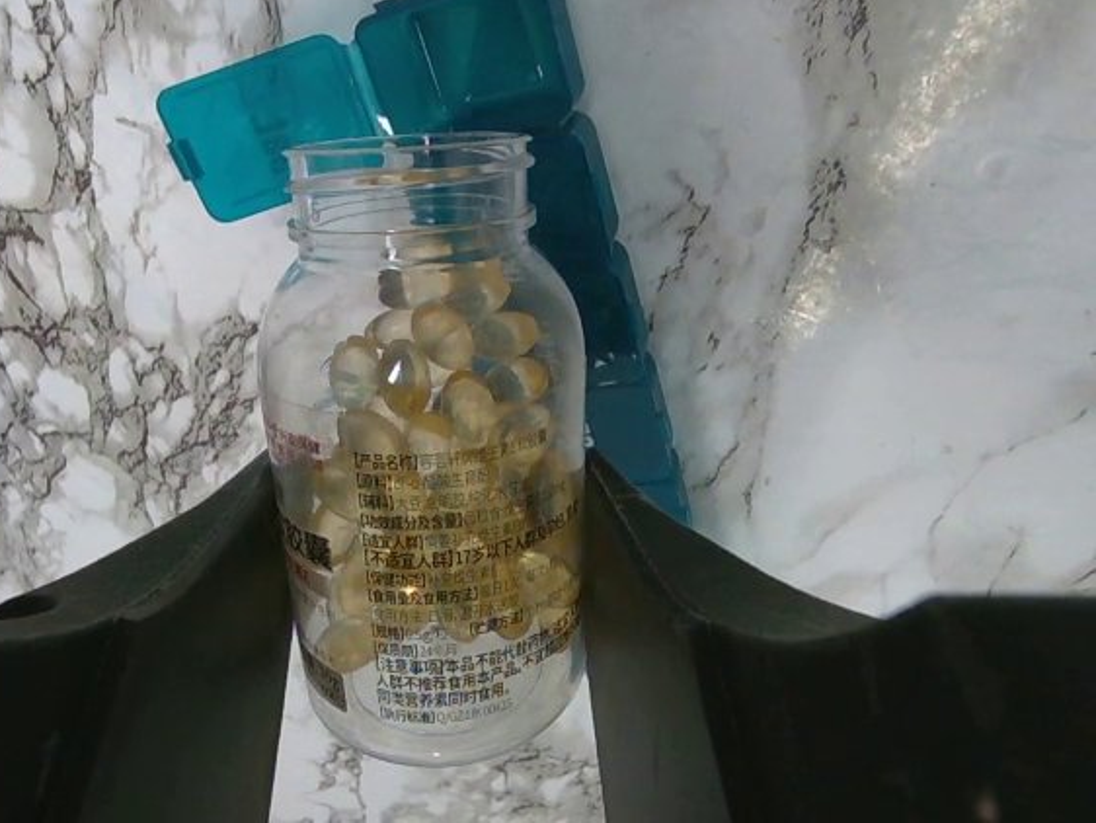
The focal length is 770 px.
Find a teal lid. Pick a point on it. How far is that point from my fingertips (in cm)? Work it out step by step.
Where the fingertips would meet: pixel (444, 460), depth: about 14.9 cm
Teal lid: pixel (231, 119), depth: about 14.9 cm
Ahead = object depth - fingertip depth = 14.9 - 14.9 = 0.0 cm
Right of the fingertips: about -4.2 cm
Down from the fingertips: about -6.7 cm
Straight-line distance = sqrt(ahead^2 + right^2 + down^2) = sqrt(0.0^2 + (-4.2)^2 + (-6.7)^2) = 7.9 cm
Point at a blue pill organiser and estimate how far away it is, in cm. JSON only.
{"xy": [474, 53], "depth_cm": 14.0}
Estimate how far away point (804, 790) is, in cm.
5.2
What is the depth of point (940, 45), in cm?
13.6
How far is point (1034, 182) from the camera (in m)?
0.143
